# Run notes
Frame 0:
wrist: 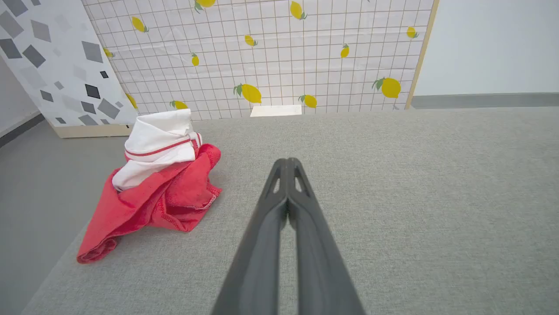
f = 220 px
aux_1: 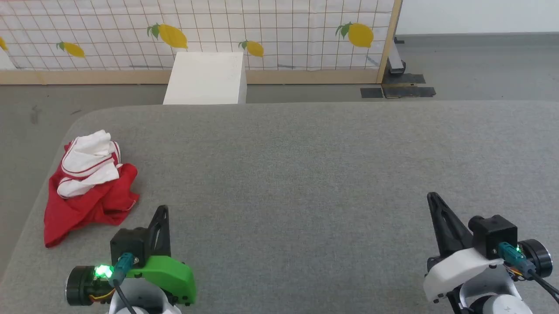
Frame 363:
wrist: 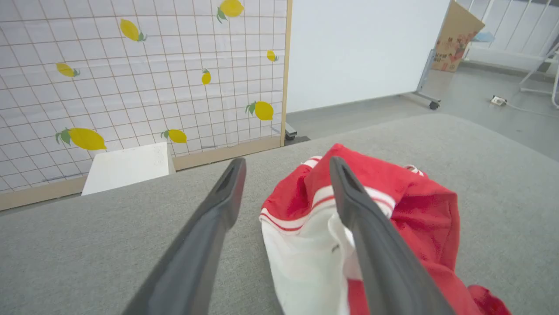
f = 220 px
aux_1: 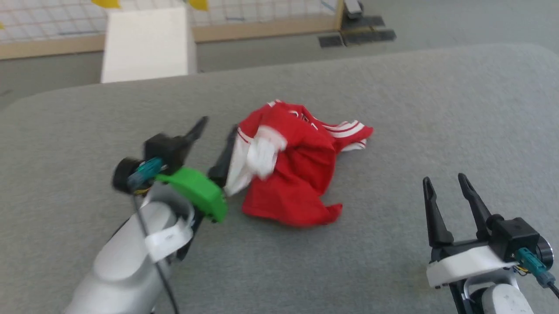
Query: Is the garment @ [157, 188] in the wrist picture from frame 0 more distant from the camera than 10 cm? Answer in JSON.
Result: {"value": true}
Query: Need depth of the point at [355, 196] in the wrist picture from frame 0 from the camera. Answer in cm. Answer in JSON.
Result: {"value_cm": 25.5}
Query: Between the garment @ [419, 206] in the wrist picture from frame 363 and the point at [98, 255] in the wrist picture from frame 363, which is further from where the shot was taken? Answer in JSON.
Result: {"value": "point at [98, 255] in the wrist picture from frame 363"}
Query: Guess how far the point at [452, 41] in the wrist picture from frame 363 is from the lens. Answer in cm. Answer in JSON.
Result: {"value_cm": 221.9}
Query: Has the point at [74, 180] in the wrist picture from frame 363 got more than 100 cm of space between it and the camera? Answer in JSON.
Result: {"value": false}
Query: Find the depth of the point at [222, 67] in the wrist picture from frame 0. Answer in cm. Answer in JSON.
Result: {"value_cm": 85.2}
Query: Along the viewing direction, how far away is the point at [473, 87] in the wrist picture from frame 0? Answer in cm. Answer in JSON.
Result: {"value_cm": 103.3}
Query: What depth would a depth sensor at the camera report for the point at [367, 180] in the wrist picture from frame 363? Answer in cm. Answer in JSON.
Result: {"value_cm": 16.2}
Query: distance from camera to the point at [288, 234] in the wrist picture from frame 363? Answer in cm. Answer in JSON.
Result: {"value_cm": 20.5}
